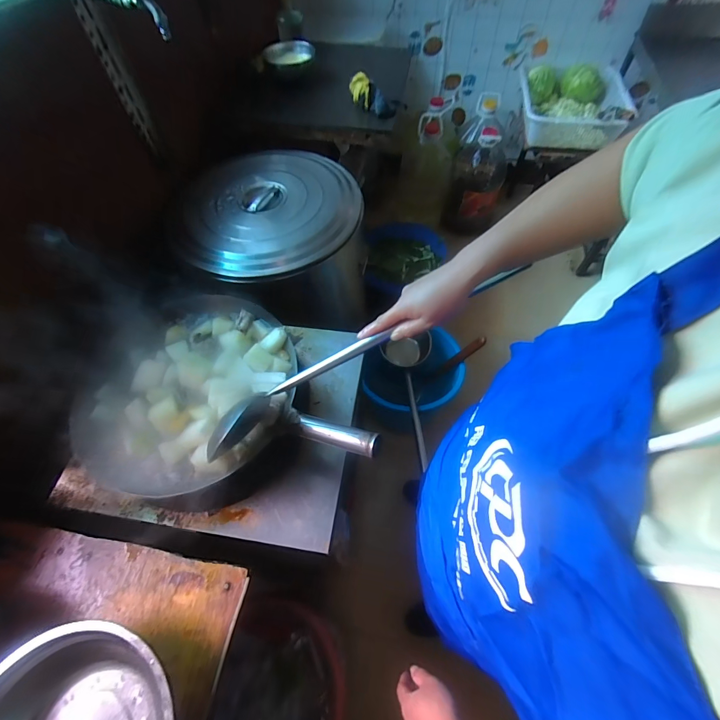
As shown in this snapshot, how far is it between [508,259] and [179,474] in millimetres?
559

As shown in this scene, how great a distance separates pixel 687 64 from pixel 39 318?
2182mm

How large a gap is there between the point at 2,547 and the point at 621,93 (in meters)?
2.610

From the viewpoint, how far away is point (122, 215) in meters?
1.009

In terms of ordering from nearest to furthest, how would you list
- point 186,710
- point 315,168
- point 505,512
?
point 505,512 < point 186,710 < point 315,168

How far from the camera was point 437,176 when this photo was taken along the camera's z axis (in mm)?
1850

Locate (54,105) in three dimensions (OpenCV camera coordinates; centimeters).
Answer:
(-67.9, -56.7, 81.2)

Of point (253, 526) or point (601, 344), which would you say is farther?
point (253, 526)

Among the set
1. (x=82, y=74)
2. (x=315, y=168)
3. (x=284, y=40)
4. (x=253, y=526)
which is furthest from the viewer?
(x=284, y=40)

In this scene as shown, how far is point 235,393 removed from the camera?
1.981 feet

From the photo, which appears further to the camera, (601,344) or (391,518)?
(391,518)

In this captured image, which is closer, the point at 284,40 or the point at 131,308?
the point at 131,308

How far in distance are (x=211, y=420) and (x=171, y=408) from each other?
0.077 meters

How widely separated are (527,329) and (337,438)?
49.39 inches

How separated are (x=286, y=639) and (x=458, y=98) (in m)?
2.340

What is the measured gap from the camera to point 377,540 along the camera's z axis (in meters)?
1.223

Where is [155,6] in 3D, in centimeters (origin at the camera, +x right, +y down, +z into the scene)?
(-35.5, -61.4, 63.4)

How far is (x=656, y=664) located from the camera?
0.493 ft

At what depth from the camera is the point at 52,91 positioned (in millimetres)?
791

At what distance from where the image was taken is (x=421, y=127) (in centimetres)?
169.3

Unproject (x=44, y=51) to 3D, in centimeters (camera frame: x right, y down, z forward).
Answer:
(-63.6, -62.1, 73.5)

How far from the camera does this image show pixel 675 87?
1.419 meters

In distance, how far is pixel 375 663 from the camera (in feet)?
3.475
